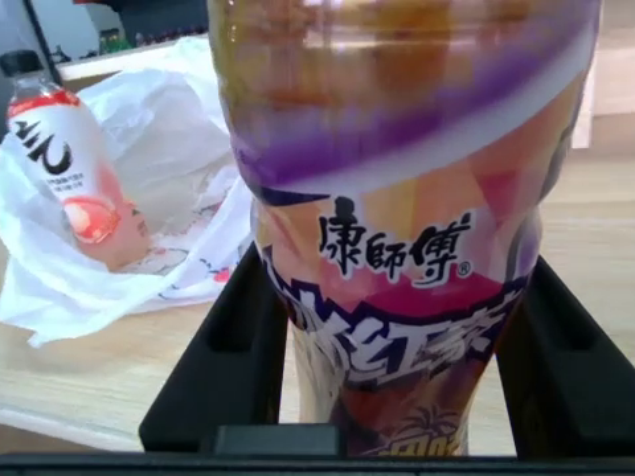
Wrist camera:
I'd like the distance from the camera to point x=29, y=370.
about 36.4 cm

How far back from the lens is the bag at x=158, y=172?
about 55.3 cm

In terms of distance from the camera, by what margin does point x=93, y=241 exceed point x=130, y=411?
about 13.8 cm

